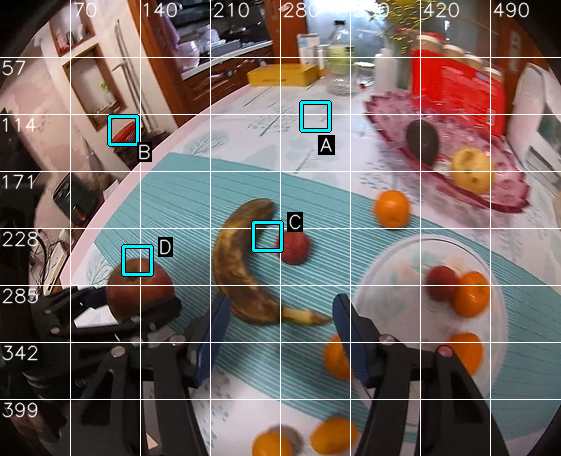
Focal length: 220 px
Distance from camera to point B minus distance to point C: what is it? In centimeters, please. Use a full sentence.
The camera's distance to point B is greater than its distance to point C by 66.4 cm.

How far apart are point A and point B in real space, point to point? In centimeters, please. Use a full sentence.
Point A and point B sit about 121.5 cm from each other.

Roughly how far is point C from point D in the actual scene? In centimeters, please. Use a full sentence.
The 3D distance between point C and point D comes to 13.2 cm.

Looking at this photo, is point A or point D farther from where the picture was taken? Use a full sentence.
Between point A and point D, the greater distance from the camera belongs to point A.

